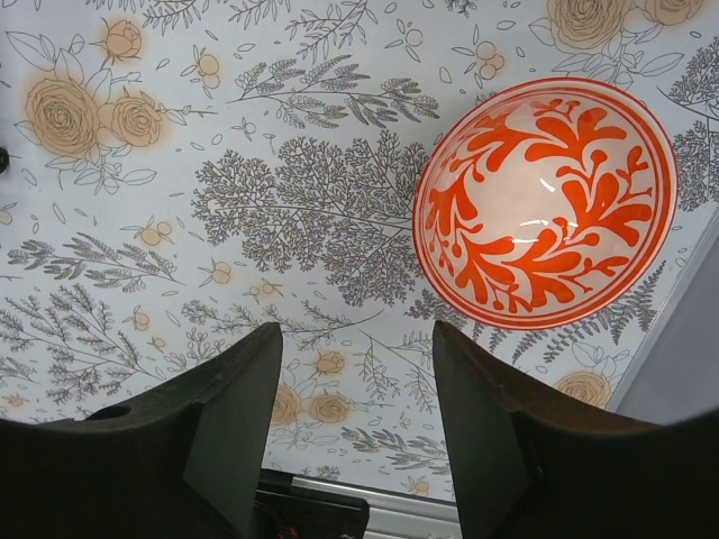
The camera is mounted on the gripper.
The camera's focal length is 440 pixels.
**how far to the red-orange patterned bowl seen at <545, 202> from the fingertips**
14.2 centimeters.

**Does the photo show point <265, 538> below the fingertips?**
Yes.

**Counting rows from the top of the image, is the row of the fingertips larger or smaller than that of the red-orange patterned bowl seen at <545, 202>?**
Larger.

